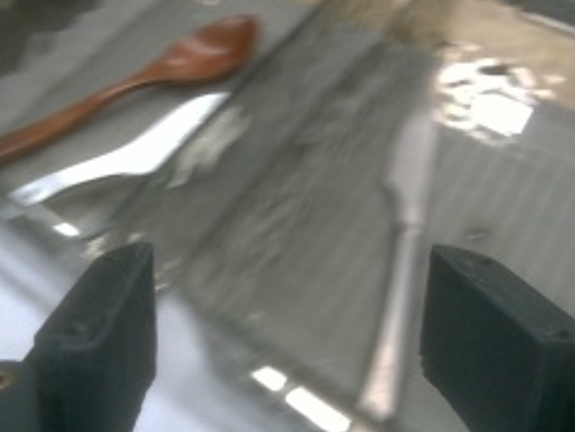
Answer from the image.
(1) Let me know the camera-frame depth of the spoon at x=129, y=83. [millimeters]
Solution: 305 millimeters.
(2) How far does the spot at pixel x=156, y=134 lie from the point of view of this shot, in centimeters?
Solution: 28.5 centimeters.
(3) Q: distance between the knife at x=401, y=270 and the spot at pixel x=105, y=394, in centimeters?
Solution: 20.4 centimeters.
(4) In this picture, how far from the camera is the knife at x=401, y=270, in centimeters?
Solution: 25.6 centimeters.
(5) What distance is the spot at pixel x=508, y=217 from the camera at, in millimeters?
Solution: 274 millimeters.
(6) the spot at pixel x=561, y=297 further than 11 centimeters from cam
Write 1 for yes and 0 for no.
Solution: 1
